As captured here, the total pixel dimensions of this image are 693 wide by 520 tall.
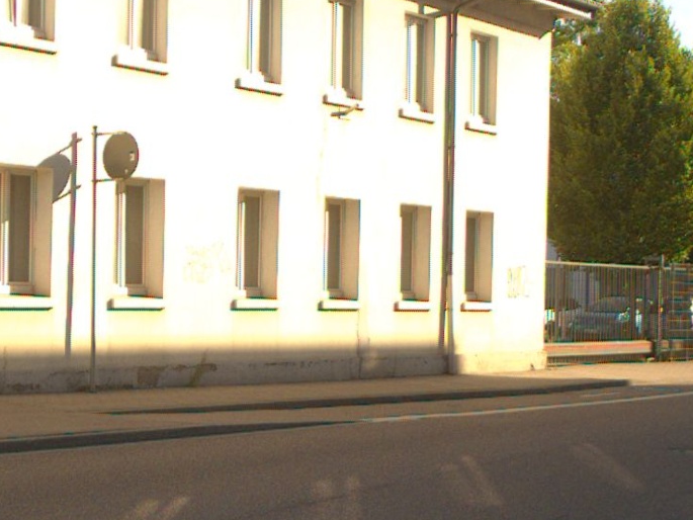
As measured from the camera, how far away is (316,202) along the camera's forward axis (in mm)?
24913

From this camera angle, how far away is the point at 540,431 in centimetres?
1836

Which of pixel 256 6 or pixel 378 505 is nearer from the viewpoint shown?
pixel 378 505

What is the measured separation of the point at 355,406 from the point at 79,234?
418 centimetres

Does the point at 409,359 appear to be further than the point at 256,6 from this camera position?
Yes

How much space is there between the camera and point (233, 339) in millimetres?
23220

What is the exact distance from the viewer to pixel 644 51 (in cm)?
3780

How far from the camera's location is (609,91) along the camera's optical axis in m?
37.7

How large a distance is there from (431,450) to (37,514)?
5.97 m

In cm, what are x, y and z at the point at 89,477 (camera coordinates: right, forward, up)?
(-200, 1258, -161)

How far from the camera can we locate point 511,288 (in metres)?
30.3

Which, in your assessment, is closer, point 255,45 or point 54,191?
point 54,191

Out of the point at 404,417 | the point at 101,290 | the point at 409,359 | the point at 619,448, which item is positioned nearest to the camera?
the point at 619,448

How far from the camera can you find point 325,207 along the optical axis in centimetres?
2519

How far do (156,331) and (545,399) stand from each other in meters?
6.17

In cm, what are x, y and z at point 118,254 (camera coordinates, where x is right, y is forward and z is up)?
(-298, 2117, 7)

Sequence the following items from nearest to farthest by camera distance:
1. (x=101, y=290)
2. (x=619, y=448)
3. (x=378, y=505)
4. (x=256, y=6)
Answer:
(x=378, y=505) → (x=619, y=448) → (x=101, y=290) → (x=256, y=6)

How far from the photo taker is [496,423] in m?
18.9

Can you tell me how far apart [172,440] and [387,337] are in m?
11.3

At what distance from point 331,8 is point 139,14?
4.55 metres

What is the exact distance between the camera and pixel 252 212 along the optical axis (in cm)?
2439

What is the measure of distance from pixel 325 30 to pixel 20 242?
6.83 meters

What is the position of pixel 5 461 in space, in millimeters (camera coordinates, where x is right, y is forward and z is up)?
(-2818, 13328, -1592)
